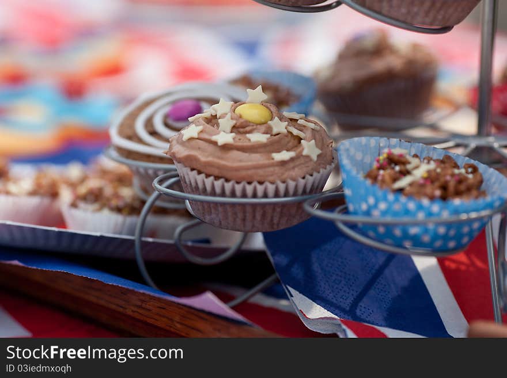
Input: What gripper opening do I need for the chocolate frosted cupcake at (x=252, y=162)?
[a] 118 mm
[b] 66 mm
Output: [b] 66 mm
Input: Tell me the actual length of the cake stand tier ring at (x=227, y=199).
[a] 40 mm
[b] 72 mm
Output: [b] 72 mm
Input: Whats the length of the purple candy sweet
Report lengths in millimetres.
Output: 17 mm
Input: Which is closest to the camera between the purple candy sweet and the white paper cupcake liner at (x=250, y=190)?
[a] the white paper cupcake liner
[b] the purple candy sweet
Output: [a] the white paper cupcake liner
